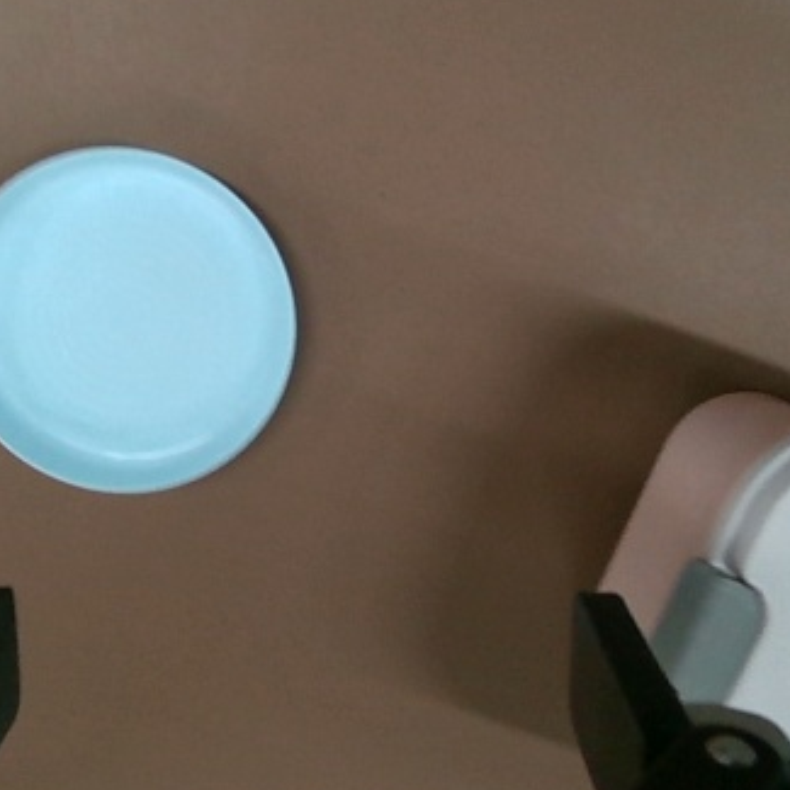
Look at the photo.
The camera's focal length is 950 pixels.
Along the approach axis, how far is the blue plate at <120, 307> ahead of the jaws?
About 35.1 centimeters
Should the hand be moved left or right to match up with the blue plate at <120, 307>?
Left
